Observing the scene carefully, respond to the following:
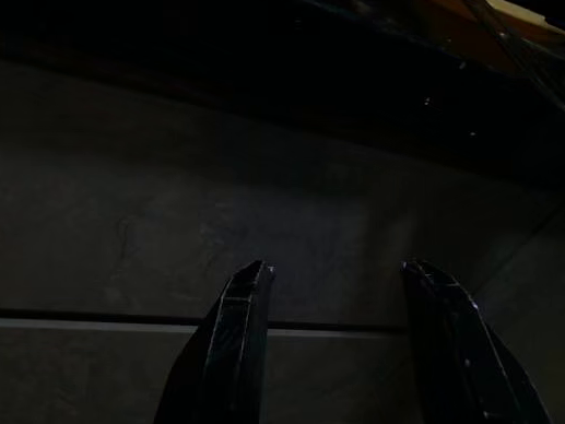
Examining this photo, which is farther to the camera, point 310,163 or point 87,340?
point 87,340

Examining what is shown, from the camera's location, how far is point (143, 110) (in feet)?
0.731

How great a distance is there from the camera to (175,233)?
0.281 m

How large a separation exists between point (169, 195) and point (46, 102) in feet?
0.253

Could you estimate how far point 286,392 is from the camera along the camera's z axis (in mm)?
456

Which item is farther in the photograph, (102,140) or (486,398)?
(102,140)

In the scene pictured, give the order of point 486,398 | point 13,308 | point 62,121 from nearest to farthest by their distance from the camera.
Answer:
point 486,398 → point 62,121 → point 13,308

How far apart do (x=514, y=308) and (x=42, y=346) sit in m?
0.415

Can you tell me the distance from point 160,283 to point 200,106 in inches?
5.52

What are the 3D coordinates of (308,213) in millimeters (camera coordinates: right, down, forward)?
(17, 1, 287)

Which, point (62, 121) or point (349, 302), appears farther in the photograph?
point (349, 302)

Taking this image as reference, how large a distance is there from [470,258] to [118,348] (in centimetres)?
29.0

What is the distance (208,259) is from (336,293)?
0.357 ft

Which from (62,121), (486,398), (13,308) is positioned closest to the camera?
(486,398)

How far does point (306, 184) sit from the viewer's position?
0.886 ft

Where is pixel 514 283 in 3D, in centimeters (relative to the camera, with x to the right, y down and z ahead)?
(20.8, 6.4, 38.8)

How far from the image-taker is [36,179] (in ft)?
0.787

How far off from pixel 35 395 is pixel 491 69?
42.3 centimetres

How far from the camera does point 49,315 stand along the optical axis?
0.317 m

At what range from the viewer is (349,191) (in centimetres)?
27.9

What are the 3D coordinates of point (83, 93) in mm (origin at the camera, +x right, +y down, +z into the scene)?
(-92, -55, 212)

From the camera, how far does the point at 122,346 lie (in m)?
0.357

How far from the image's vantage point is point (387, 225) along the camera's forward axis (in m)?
0.307
